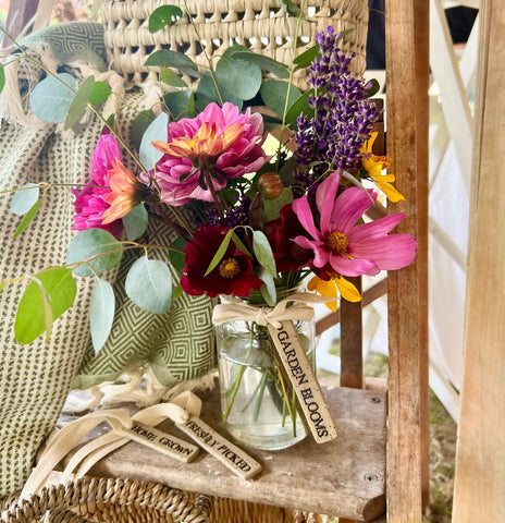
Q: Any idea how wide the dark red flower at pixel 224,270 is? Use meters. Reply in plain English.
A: Looks like 0.057 m.
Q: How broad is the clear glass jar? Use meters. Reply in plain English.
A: 0.078 m wide.
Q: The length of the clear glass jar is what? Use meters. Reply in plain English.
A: Approximately 0.122 m.
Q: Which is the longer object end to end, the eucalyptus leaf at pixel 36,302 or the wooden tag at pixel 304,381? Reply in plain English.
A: That would be the wooden tag.
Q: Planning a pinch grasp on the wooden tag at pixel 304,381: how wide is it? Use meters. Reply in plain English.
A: I'd put it at 0.019 m.
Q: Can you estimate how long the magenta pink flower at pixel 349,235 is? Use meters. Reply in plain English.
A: close to 0.092 m
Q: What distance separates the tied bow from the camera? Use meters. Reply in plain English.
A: 0.661 m, roughly.
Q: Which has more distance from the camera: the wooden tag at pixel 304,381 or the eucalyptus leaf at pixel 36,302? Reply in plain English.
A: My answer is the wooden tag.
